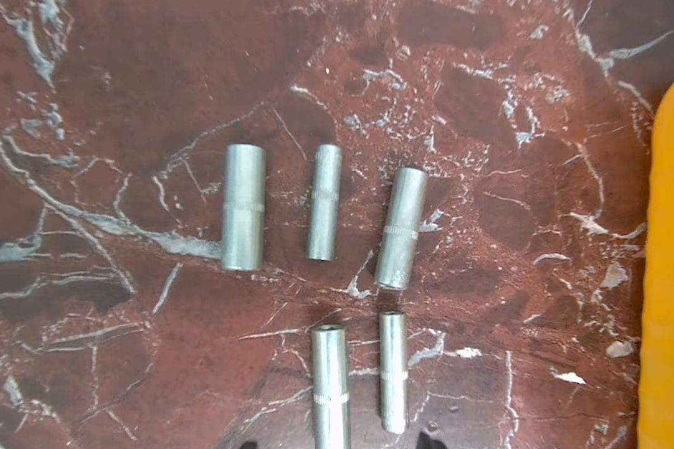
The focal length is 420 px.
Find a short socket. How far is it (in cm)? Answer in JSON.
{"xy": [393, 271], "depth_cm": 17.5}
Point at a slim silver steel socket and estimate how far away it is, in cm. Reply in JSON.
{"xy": [326, 177], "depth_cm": 17.7}
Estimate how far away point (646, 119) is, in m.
0.206
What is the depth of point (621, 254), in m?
0.200
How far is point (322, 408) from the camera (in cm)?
16.8
